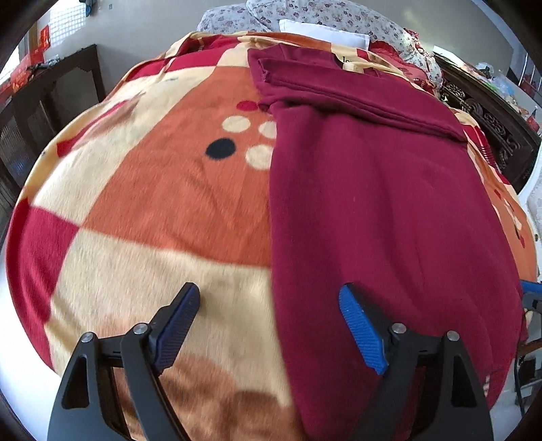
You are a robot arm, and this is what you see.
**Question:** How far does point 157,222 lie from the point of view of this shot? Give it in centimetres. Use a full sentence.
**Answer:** The z-distance from the camera to point 157,222 is 13.9 cm.

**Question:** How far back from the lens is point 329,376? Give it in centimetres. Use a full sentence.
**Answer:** From the viewpoint of this photo, point 329,376 is 9.1 cm away.

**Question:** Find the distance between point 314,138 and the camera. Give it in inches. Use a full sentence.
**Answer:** The range from the camera to point 314,138 is 7.3 in.

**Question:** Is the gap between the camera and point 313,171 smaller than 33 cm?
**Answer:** yes

